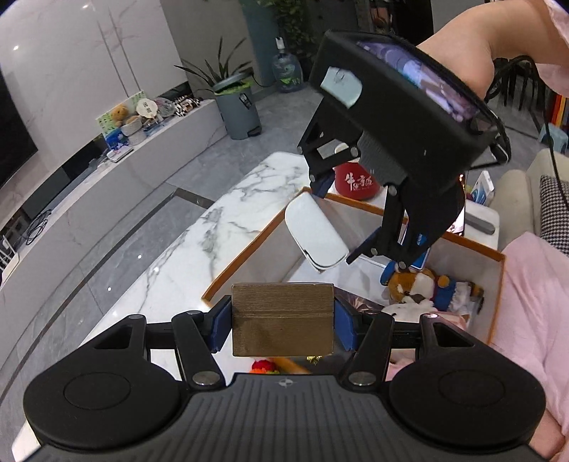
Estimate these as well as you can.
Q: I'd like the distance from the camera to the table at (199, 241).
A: 0.52 m
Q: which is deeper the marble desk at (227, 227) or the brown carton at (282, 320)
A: the marble desk
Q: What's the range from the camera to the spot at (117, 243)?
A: 1.33 m
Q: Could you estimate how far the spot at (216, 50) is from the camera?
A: 1.74 m
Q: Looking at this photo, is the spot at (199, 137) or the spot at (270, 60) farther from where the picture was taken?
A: the spot at (270, 60)
